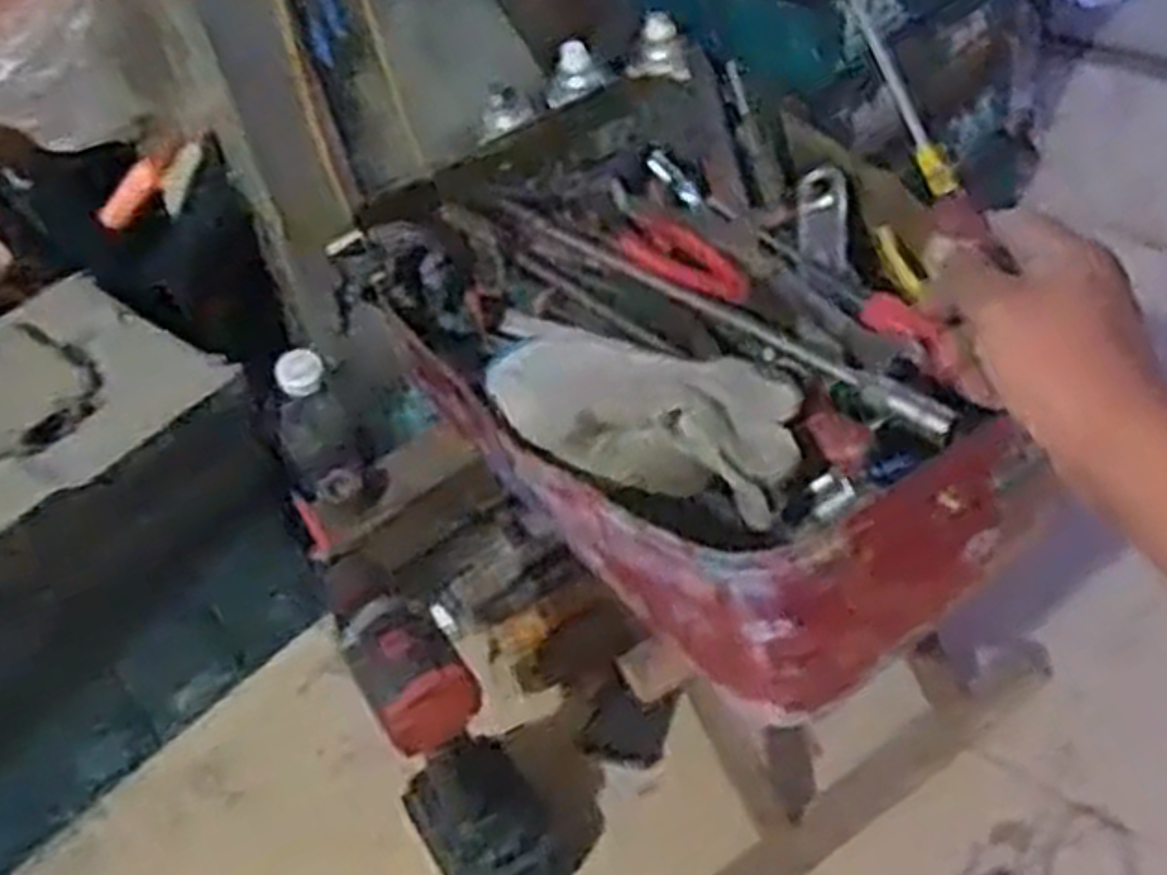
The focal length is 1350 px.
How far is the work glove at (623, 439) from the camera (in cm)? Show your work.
Edges: (488, 364), (802, 466)
Physical size ≈ 16.0 cm
Apparent size = √((802 - 488)² + (466 - 364)²) = 330 px
Depth = focal length × physical size / apparent size = 1350 × 16.0 / 330 = 65.5 cm
